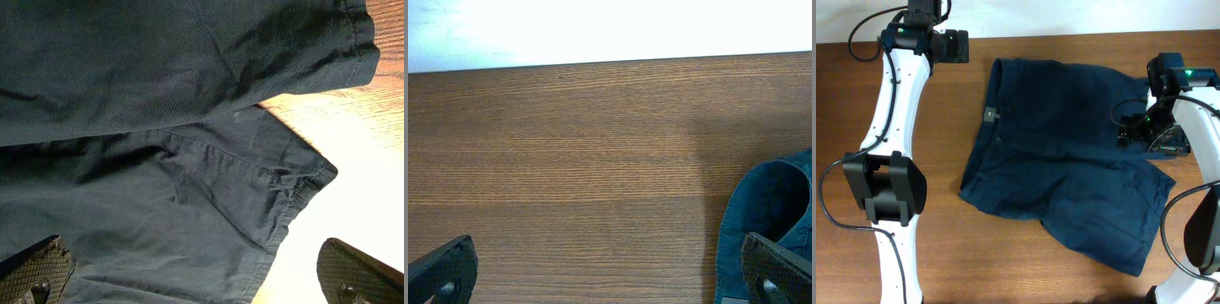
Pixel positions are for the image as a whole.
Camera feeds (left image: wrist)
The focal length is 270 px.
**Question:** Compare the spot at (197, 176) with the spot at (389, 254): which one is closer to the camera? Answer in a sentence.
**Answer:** The spot at (197, 176) is closest.

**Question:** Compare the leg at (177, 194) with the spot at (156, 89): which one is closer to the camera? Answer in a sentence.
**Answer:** The spot at (156, 89) is closest.

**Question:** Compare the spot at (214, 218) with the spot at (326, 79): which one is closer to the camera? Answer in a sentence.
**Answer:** The spot at (326, 79) is closest.

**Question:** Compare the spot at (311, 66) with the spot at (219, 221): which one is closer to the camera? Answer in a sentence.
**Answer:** The spot at (311, 66) is closest.

